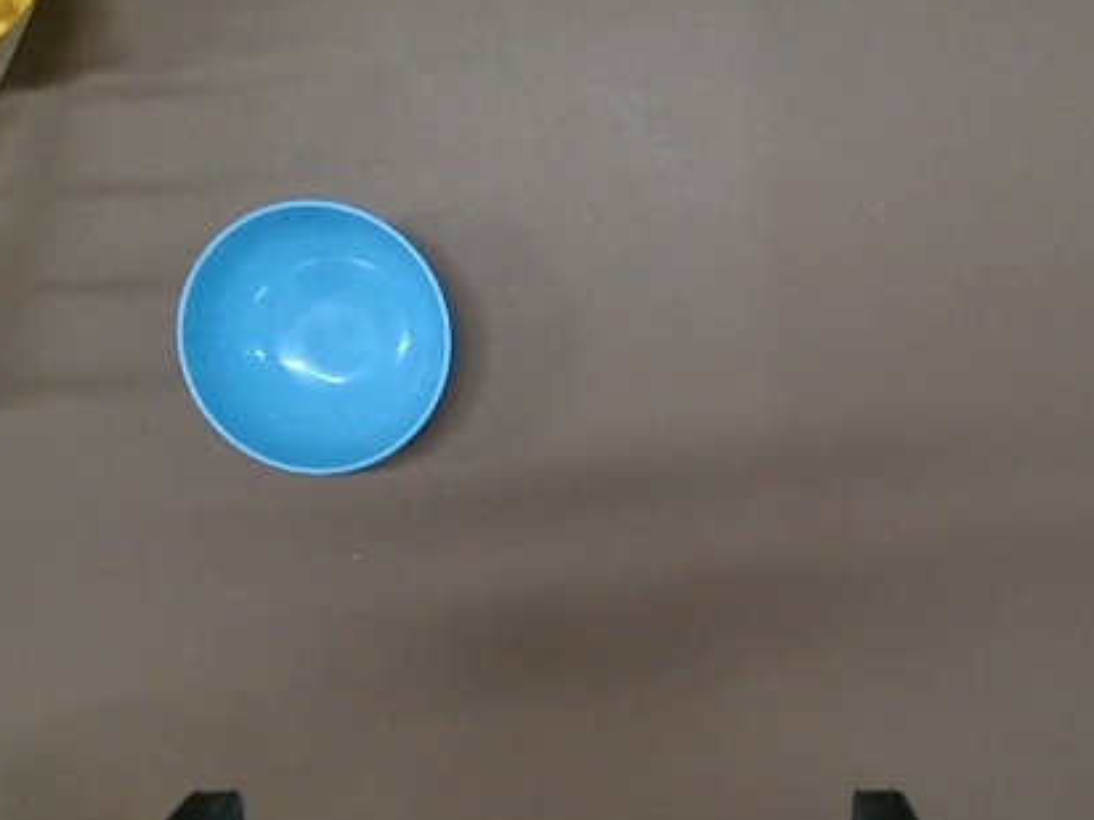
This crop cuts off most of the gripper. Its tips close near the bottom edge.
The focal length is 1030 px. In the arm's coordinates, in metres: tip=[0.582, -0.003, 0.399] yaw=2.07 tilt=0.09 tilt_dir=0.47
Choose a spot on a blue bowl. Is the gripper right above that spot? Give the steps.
Blue bowl: at (309, 309)
Going straight down, the gripper lands at: (599, 411)
Error right in the picture: about -0.151 m
Error up in the picture: about 0.060 m
Picture right, in the arm's axes = (cos(yaw), sin(yaw)) = (cos(2.07), sin(2.07)) = (-0.479, 0.878)
Picture up, in the arm's axes = (-sin(yaw), cos(yaw)) = (-0.878, -0.479)
Move = error right * picture right + error up * picture up = -0.151 * (-0.479, 0.878) + 0.060 * (-0.878, -0.479) = (0.020, -0.161) m
Target = tip + move = (0.582, -0.003) + (0.020, -0.161) = (0.602, -0.164) m
Distance to move = sqrt(0.020^2 + (-0.161)^2) = 0.162 m
Lined up (within 0.02 m)? 0.162 >= 0.02, so no
